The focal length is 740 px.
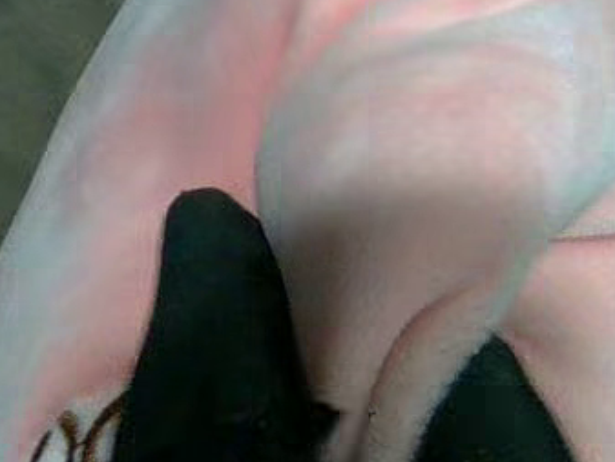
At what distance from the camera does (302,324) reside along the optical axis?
67 mm

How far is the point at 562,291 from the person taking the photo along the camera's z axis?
92 millimetres

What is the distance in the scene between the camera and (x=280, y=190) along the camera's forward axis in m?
0.076

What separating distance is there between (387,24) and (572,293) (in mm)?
39

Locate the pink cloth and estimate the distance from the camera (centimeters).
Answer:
[453, 88], 7.2 centimeters

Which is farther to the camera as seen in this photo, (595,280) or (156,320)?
(595,280)

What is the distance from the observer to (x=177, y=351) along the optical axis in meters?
0.063

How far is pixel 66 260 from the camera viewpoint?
11.9cm

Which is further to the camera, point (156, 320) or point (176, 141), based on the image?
point (176, 141)

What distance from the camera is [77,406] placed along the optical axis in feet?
0.292

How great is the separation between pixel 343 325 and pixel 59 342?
0.190ft

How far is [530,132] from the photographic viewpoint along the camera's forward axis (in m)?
0.070

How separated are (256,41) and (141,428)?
0.204 feet

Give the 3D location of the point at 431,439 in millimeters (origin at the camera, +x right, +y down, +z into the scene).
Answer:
(10, 16, 61)

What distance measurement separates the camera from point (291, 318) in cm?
6.5

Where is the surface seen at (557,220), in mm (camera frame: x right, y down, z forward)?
(24, -1, 72)

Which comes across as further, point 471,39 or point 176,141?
point 176,141

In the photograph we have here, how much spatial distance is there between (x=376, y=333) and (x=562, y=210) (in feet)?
0.077
